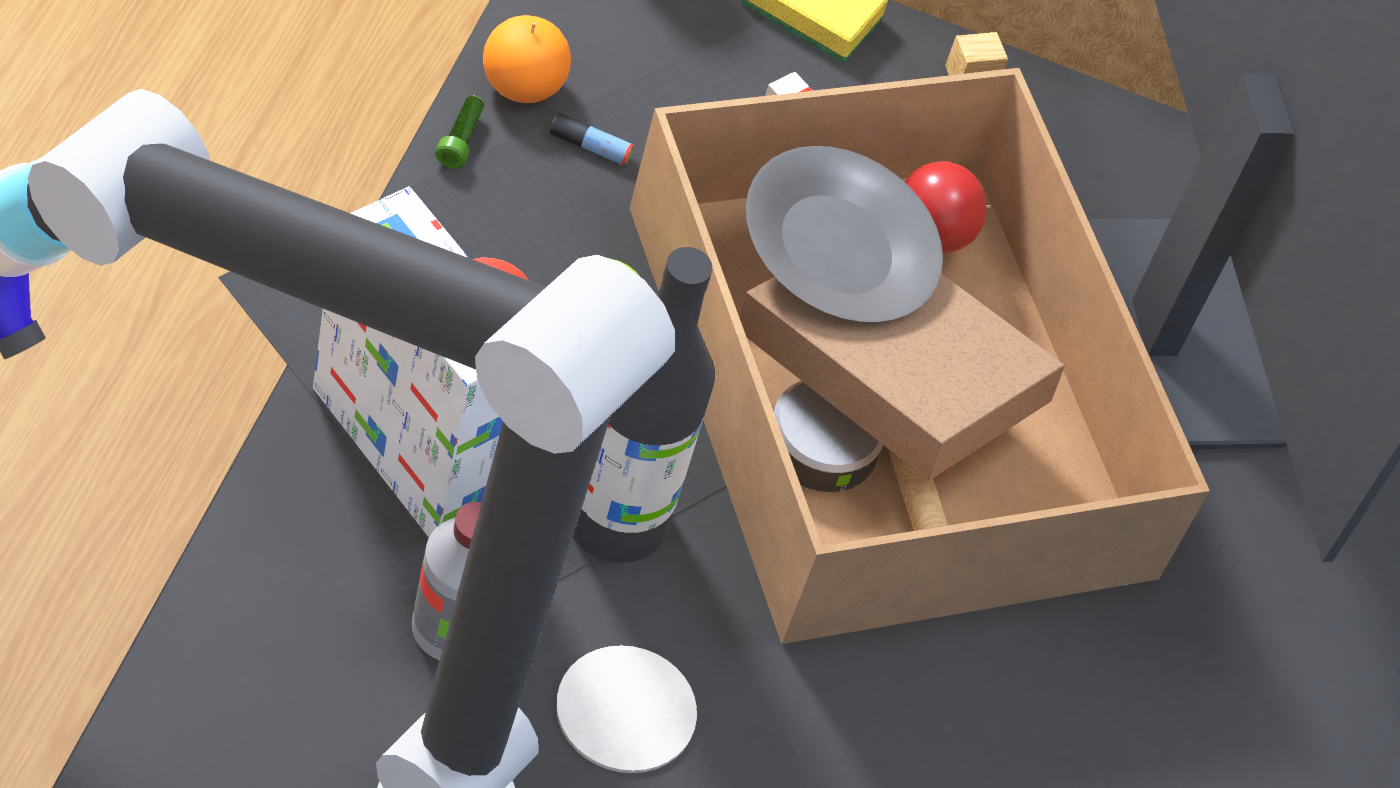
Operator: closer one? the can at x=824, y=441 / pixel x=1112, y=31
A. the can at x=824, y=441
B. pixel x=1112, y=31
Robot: A
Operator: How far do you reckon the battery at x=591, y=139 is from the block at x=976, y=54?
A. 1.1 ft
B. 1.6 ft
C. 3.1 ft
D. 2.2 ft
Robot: A
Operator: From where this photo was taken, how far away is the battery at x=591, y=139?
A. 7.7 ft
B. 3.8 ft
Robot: A
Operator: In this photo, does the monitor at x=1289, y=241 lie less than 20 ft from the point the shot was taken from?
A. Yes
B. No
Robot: A
